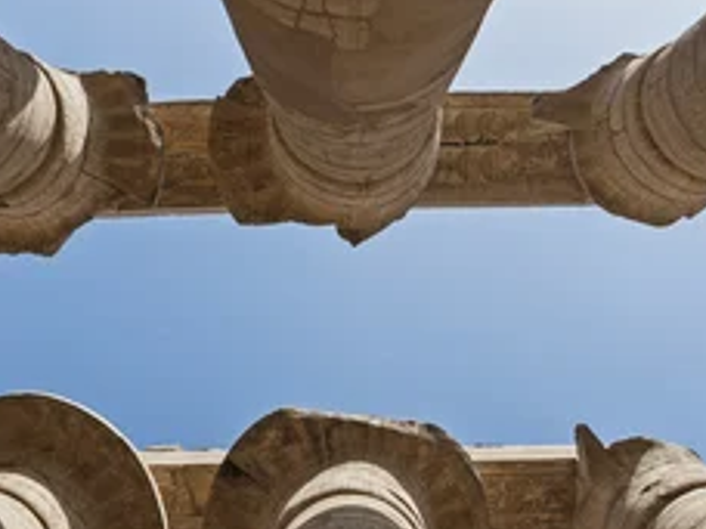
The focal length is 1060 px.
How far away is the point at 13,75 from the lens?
7.34 m

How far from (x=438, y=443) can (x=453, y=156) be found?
12.2 ft

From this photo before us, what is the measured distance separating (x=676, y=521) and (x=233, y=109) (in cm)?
557

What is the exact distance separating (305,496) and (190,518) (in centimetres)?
381

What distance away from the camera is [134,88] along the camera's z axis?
973cm

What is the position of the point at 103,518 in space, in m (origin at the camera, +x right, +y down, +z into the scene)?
(-2.20, 2.24, 9.13)

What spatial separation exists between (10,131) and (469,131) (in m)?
5.71

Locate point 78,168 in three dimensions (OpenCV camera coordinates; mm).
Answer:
(-2395, -832, 9124)

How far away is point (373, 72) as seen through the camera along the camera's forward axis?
205 inches

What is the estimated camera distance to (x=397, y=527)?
7.42 metres

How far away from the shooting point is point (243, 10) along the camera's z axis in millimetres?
4776

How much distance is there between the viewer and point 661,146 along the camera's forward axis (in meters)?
8.34

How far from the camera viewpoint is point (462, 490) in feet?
30.5

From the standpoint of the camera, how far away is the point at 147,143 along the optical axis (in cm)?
967

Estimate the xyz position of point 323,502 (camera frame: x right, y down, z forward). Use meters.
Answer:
(-0.23, 1.80, 7.90)

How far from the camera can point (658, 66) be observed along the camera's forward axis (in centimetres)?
827
